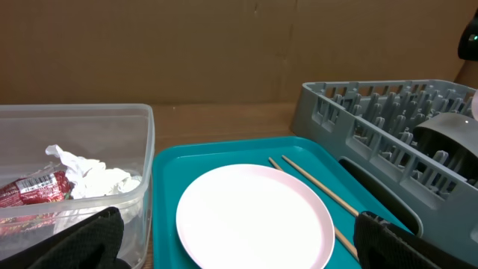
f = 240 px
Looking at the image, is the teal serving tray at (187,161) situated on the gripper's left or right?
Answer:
left
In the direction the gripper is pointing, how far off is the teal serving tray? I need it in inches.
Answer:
11 inches
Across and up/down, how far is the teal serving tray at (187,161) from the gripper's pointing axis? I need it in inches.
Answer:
3 inches left / 6 inches down
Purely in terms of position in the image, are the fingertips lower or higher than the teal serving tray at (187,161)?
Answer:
lower
